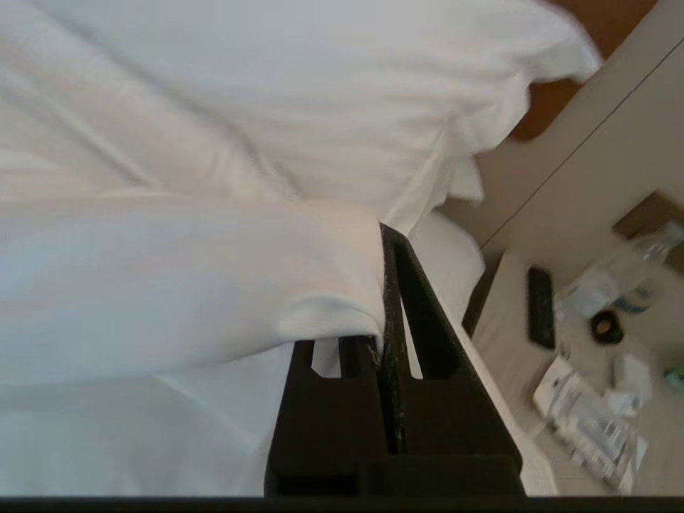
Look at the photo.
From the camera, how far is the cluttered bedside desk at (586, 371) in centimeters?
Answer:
77.3
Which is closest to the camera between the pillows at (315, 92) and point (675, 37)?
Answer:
pillows at (315, 92)
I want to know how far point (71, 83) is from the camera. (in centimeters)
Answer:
55.4
